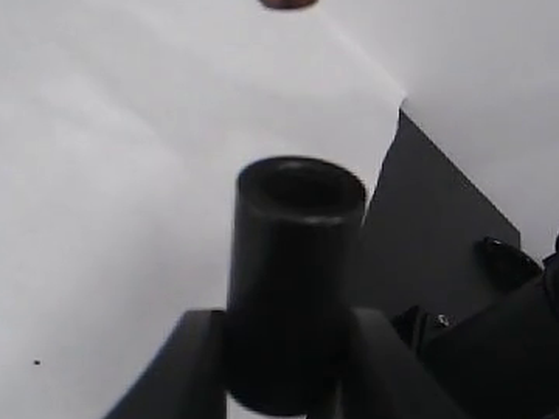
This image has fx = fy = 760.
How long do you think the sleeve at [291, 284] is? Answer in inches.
~1.4 in
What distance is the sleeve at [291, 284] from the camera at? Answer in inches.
~3.9 in
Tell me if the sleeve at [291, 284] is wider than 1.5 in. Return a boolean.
false
